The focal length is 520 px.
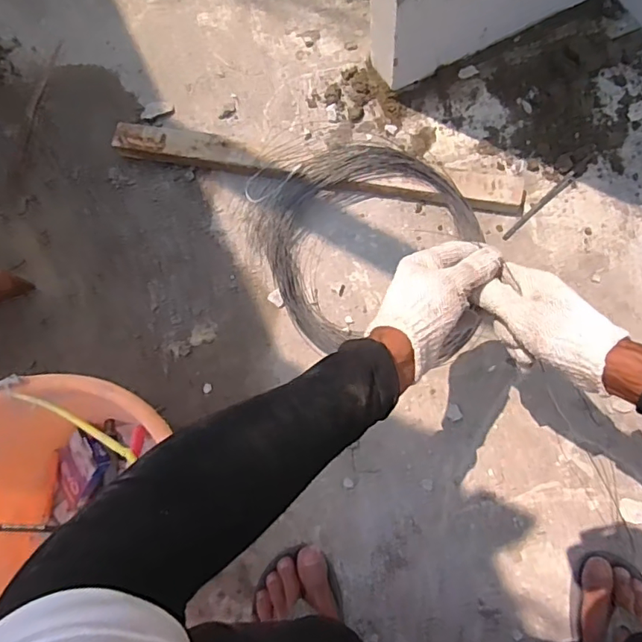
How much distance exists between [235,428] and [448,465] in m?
0.433

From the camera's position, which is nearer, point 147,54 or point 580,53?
point 580,53

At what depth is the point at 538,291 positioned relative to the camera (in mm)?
443

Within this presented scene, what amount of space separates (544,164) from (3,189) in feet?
2.749

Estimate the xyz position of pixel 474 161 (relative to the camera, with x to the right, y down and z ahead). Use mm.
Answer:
(242, -252, 778)

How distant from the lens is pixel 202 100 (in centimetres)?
83.5

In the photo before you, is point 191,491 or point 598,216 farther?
point 598,216

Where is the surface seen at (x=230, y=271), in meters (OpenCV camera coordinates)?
(-0.130, -0.076, 0.777)

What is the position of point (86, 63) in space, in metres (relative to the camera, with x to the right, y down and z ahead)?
(-0.393, -0.436, 0.872)

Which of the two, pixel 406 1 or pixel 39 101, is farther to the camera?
pixel 39 101

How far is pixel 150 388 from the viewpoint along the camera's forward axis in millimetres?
751

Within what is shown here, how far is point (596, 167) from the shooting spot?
2.459 feet

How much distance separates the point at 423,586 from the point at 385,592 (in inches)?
1.80

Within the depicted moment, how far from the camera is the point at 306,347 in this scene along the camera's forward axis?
2.440 ft

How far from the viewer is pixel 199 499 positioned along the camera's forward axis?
318 millimetres

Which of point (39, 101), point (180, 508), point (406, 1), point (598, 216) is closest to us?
point (180, 508)

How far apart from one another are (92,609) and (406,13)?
27.28 inches

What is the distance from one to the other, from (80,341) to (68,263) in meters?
0.123

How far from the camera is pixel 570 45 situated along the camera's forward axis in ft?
2.530

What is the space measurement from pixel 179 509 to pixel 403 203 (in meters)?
0.582

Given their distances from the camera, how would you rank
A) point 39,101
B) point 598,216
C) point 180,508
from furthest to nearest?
point 39,101 > point 598,216 > point 180,508

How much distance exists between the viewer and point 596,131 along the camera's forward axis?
0.759 meters

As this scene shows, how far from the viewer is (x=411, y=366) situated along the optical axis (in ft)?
1.374
